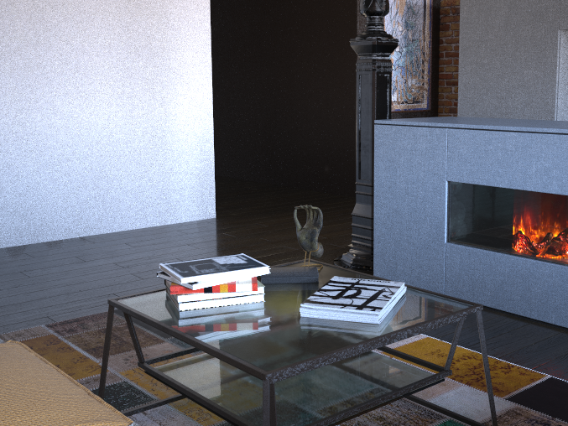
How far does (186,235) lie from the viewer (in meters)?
5.17

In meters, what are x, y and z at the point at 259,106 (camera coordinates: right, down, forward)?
(-0.25, -1.11, 7.74)

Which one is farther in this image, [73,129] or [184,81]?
[184,81]

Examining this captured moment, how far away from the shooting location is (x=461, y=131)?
132 inches

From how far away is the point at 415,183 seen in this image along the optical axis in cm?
362

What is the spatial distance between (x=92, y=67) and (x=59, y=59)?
229 millimetres

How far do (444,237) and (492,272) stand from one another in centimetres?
30

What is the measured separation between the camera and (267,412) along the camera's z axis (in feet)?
5.29

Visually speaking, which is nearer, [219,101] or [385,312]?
[385,312]

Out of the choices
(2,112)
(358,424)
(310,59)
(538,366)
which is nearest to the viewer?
(358,424)

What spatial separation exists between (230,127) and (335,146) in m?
1.73

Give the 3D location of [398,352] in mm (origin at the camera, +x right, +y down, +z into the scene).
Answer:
(345, 422, 2238)

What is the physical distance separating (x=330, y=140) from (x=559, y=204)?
13.2ft

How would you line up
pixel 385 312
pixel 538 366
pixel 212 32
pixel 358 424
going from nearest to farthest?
pixel 385 312 < pixel 358 424 < pixel 538 366 < pixel 212 32

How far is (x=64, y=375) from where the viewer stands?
69.9 inches

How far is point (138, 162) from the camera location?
5.36m

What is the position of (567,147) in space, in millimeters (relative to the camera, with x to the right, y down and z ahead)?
(1148, -267, 2940)

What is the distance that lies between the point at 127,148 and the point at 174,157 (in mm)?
372

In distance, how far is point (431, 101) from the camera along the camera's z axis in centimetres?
720

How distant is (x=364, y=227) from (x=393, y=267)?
1.39ft

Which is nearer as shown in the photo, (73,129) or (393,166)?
(393,166)

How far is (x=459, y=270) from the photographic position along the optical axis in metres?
3.46

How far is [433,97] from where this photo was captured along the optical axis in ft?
23.6
